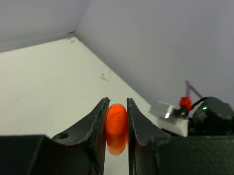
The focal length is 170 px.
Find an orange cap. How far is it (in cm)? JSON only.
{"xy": [117, 123], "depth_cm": 11.5}
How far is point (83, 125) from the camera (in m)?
0.09
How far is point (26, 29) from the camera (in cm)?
59.2
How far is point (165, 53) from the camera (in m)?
0.76
